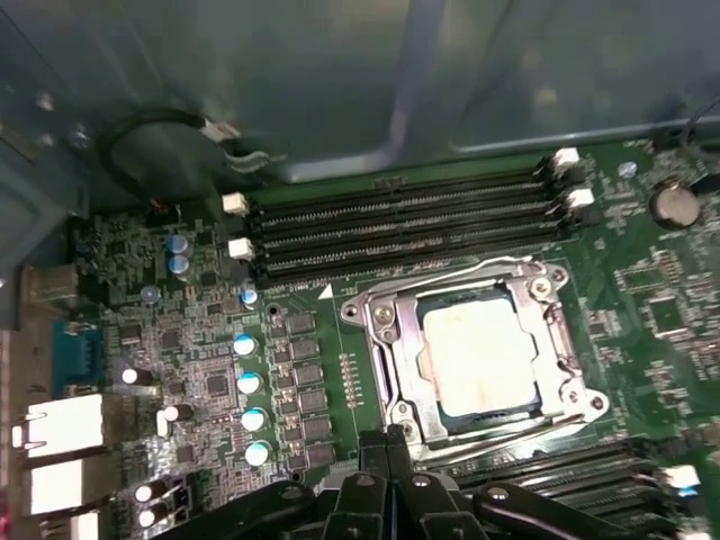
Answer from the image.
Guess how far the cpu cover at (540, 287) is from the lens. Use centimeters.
19.2 cm
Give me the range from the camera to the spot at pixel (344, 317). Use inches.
7.3 in
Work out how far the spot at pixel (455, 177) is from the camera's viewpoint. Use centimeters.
20.8 cm
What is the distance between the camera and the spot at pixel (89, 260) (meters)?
0.188 m
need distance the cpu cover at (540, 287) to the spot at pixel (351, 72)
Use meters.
0.117 m
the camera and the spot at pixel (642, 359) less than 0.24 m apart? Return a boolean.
true
